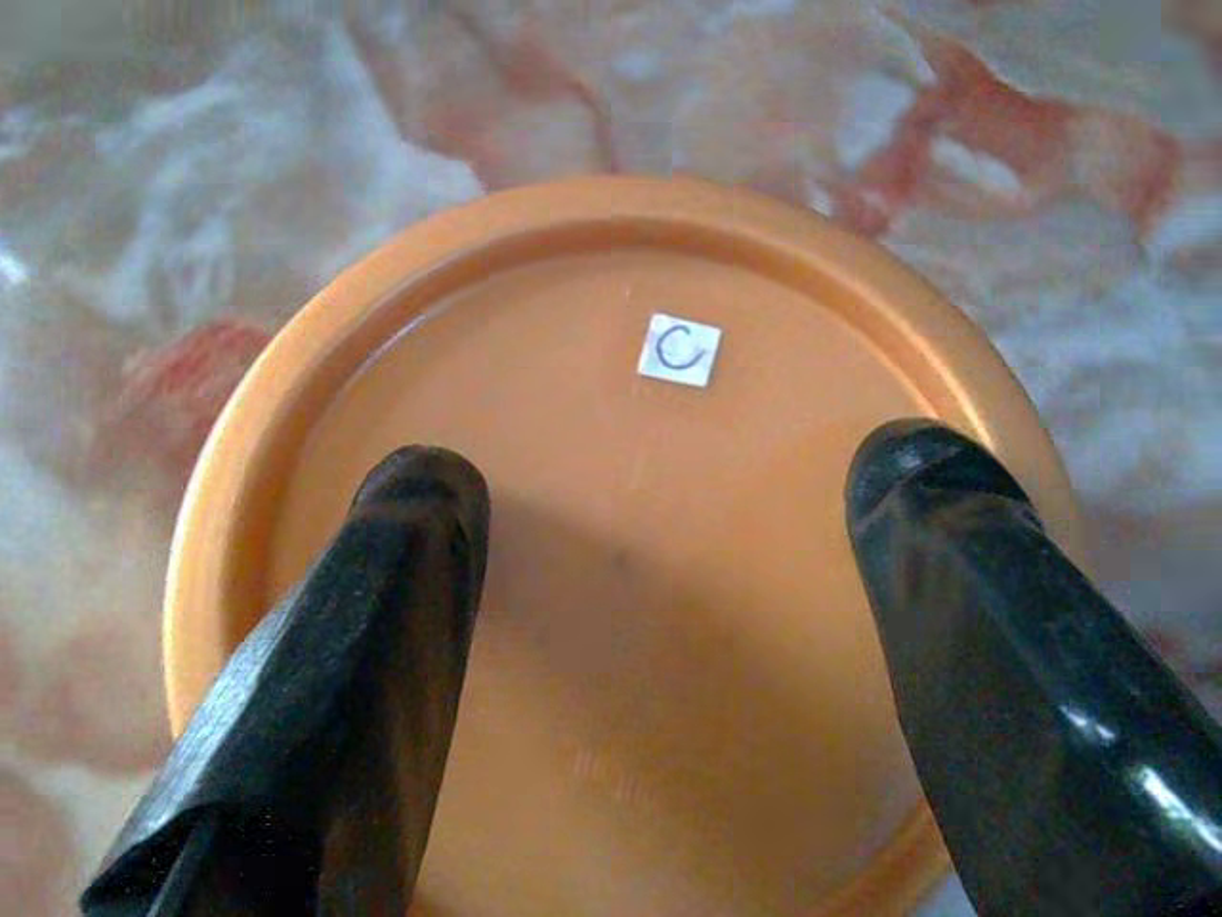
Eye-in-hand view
Estimate the distance between the camera and the small white sticker seen at (682, 350). Answer: 12.4 centimetres
Width across the small white sticker seen at (682, 350), please. Answer: 1.2 centimetres
